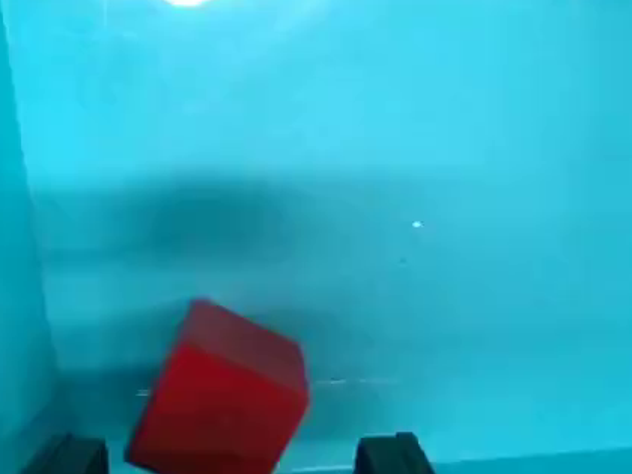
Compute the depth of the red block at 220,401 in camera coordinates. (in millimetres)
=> About 182mm.
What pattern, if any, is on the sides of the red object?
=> None, plain solid color
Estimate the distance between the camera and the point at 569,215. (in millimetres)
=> About 246mm.
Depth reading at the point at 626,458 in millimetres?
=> I'd say 275mm.
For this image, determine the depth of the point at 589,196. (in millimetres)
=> That's 246mm.
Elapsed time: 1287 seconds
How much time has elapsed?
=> 1287 seconds
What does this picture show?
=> A plain red block sits tilted near the bottom of a bright blue surface with a raised side, with two dark gripper tips at the bottom edge.
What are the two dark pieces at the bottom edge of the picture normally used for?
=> Gripping and holding objects
